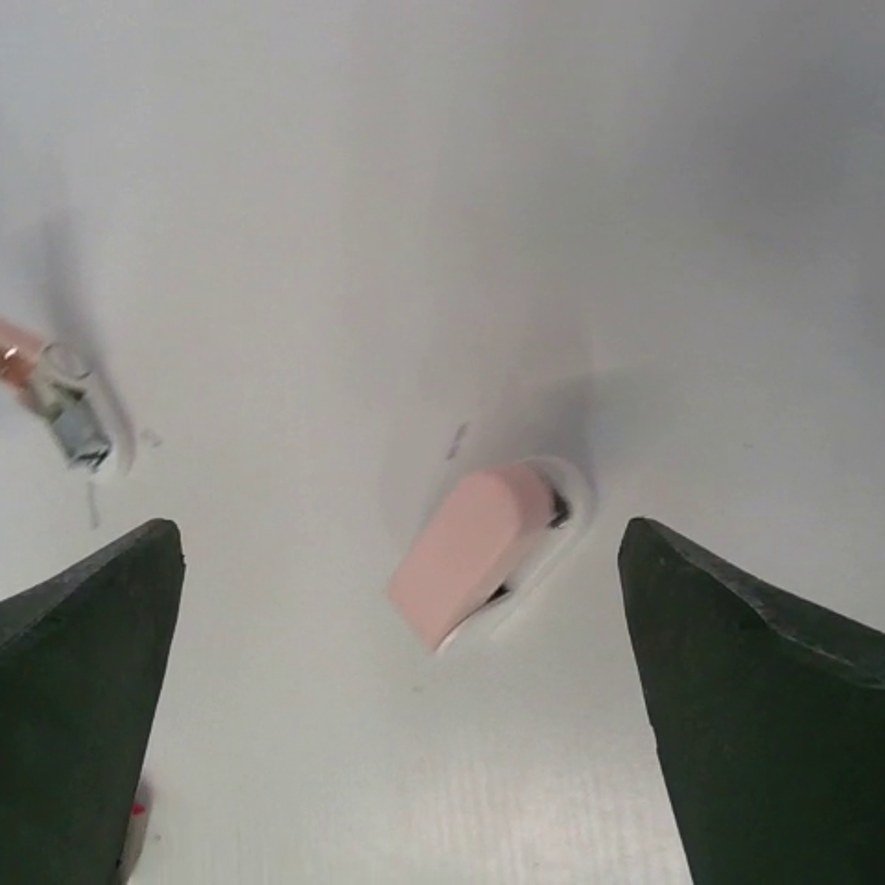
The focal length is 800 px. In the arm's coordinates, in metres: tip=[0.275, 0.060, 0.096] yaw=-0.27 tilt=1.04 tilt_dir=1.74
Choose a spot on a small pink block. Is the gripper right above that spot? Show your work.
Small pink block: at (487, 526)
Where the gripper would land: (541, 512)
Error right in the picture ~ -0.012 m
Error up in the picture ~ -0.003 m
Picture right, in the arm's axes = (cos(yaw), sin(yaw)) = (cos(-0.27), sin(-0.27)) = (0.964, -0.267)
Picture up, in the arm's axes = (-sin(yaw), cos(yaw)) = (0.267, 0.964)
Move = error right * picture right + error up * picture up = -0.012 * (0.964, -0.267) + (-0.003) * (0.267, 0.964) = (-0.012, 0.000) m
New position = tip + move = (0.275, 0.060) + (-0.012, 0.000) = (0.263, 0.060) m
Distance to move = sqrt((-0.012)**2 + 0.000**2) = 0.012 m
Lined up (within 0.02 m)? 0.012 < 0.02, so yes
